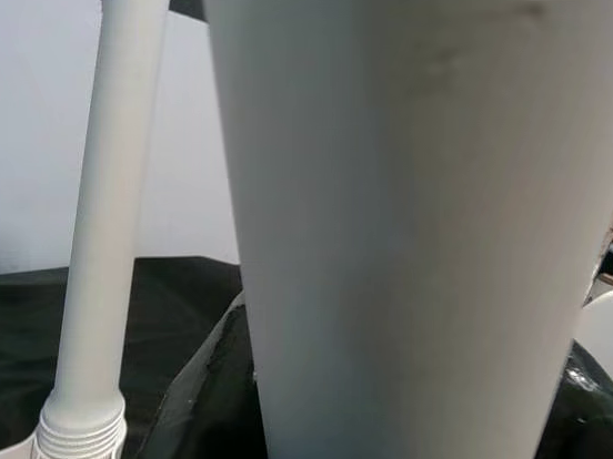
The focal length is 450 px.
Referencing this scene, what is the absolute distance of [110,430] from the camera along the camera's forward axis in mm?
288

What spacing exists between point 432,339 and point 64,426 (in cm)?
29.2

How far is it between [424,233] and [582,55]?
2.3cm

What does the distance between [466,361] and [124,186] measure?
0.772 feet

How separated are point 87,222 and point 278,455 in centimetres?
22.5

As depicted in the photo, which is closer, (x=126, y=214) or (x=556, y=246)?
(x=556, y=246)

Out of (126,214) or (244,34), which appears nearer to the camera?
(244,34)

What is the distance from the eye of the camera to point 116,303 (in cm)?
26.7

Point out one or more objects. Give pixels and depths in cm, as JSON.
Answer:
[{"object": "tilted leg", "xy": [405, 232], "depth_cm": 4.7}, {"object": "upright leg", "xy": [107, 210], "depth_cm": 25.0}]

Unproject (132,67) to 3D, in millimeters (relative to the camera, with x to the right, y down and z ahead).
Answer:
(-90, -84, 235)

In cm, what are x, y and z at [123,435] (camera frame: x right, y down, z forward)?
(-12.0, 13.5, 29.6)

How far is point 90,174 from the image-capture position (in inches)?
9.65

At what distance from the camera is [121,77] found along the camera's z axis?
235 millimetres

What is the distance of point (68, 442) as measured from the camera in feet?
0.90

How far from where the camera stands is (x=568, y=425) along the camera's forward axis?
61mm

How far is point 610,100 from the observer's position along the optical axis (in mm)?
45

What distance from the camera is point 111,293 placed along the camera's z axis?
0.864ft
